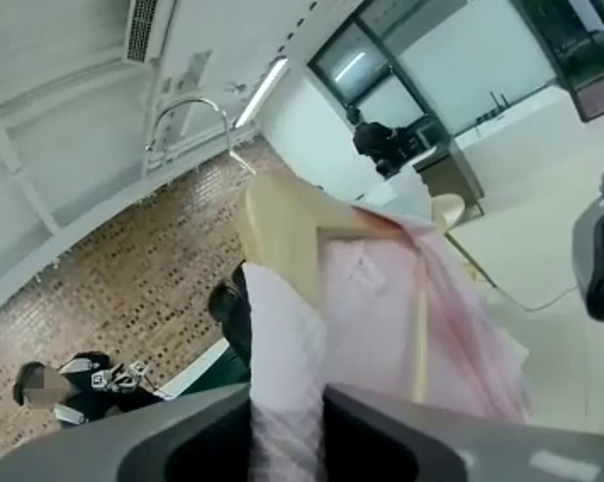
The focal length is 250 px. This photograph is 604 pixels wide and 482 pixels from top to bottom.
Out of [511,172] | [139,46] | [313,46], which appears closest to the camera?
[139,46]

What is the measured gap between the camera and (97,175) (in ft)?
7.88

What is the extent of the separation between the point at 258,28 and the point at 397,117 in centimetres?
208.3

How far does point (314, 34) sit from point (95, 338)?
4.47 metres

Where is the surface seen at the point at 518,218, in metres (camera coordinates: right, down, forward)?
(1.894, -0.232, 1.887)

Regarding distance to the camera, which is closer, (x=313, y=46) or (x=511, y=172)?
(x=511, y=172)

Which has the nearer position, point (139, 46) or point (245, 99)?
point (139, 46)

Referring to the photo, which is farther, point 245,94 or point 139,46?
point 245,94

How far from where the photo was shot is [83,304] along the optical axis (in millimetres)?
2137

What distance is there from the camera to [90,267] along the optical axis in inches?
90.28

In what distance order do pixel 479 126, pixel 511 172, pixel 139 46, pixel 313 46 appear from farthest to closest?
pixel 313 46 → pixel 479 126 → pixel 511 172 → pixel 139 46

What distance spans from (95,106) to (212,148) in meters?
2.02

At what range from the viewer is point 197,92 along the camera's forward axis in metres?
2.33

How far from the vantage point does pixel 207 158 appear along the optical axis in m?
3.54

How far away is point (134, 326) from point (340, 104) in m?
3.96

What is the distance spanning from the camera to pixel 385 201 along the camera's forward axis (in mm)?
1172

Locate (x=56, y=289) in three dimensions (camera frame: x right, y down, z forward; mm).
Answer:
(-2587, 465, 2007)

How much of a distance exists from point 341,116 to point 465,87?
1.66m

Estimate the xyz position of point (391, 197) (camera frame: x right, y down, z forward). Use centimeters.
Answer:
(41.6, -20.6, 116.6)

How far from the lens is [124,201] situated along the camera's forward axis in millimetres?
2704

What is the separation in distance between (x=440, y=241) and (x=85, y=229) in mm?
3342

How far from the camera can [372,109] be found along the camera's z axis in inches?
132.99

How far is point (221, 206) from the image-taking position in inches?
137.51
